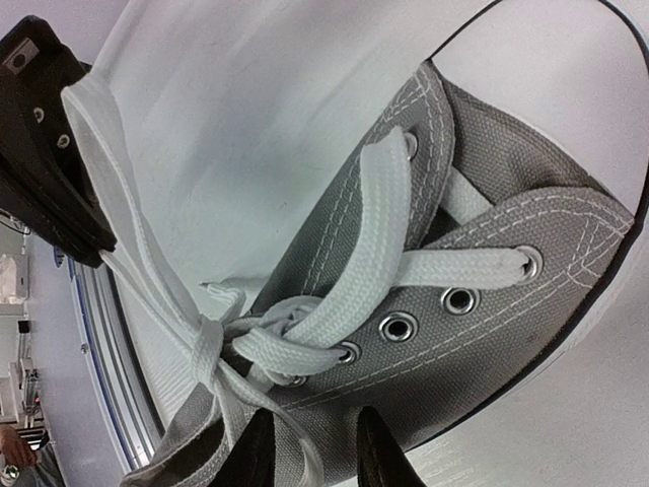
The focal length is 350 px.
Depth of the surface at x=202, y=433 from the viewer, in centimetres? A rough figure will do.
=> about 11 centimetres
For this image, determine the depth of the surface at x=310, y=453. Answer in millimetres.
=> about 97 millimetres
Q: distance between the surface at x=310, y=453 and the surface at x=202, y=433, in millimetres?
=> about 45 millimetres
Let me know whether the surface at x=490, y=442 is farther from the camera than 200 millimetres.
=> no
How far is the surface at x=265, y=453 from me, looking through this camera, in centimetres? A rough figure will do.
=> about 8 centimetres
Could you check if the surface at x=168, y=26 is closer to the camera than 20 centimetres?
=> no
